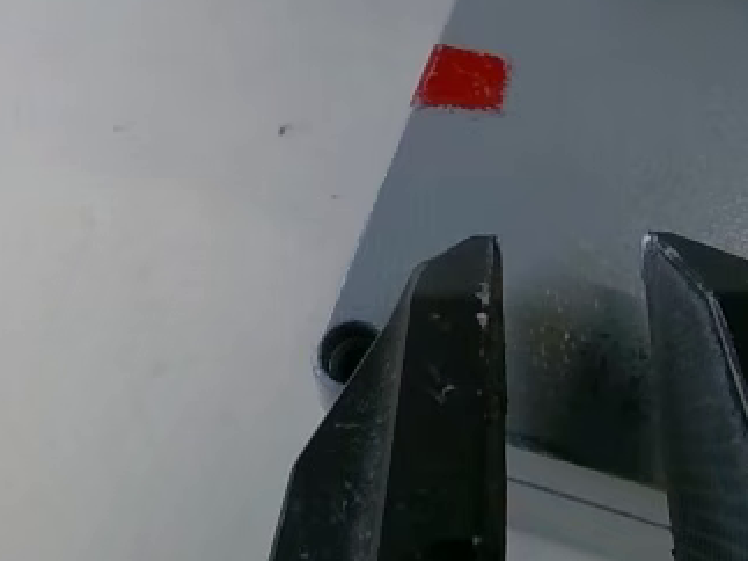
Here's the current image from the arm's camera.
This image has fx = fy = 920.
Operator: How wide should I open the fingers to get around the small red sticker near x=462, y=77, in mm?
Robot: 12 millimeters
